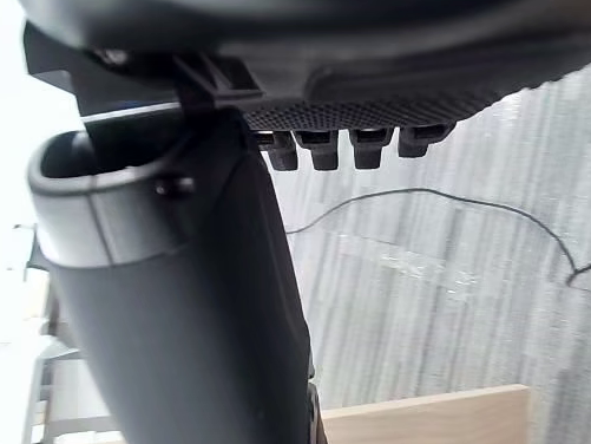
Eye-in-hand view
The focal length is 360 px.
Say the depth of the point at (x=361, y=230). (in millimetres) Approximately 971 mm
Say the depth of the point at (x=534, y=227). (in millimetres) Approximately 589 mm
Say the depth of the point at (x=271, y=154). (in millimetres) Approximately 112 mm
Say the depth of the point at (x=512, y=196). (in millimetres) Approximately 629 mm
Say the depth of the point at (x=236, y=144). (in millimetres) Approximately 59 mm
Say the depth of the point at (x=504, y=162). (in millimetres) Approximately 651 mm
